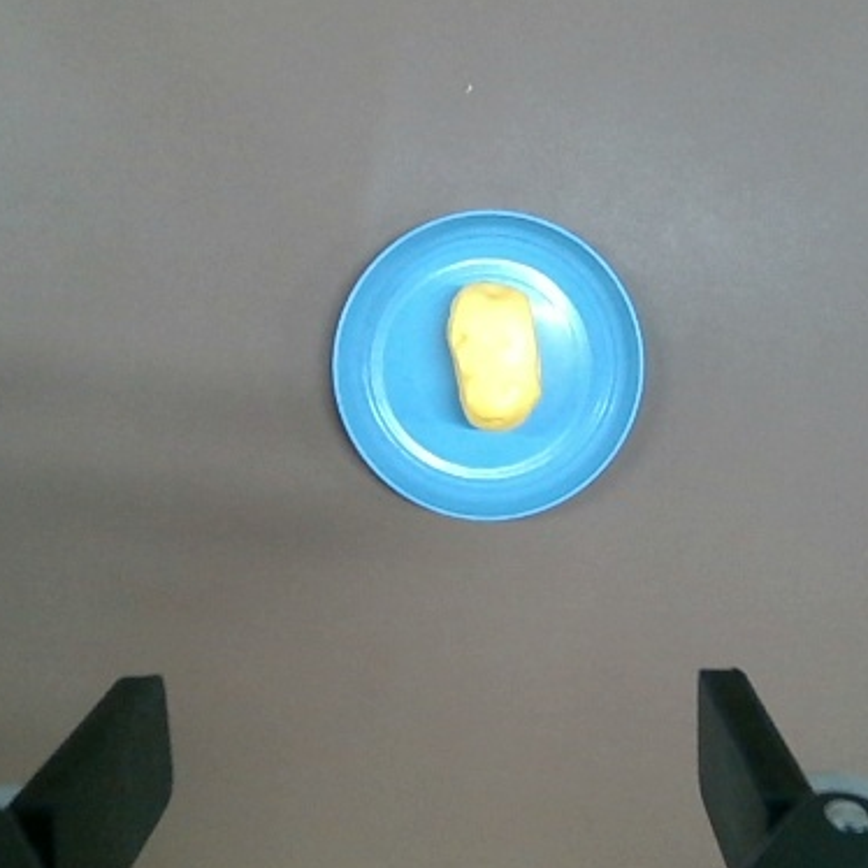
Prompt: Can you estimate how long the potato is, in meters? A rough figure will do.
Response: Around 0.09m long.

Prompt: The potato width, in meters? A rough figure will do.
Response: About 0.05m.

Prompt: What depth would a depth sensor at the camera report for the potato, in meters? A rough figure will do.
Response: I'd say 0.54m.

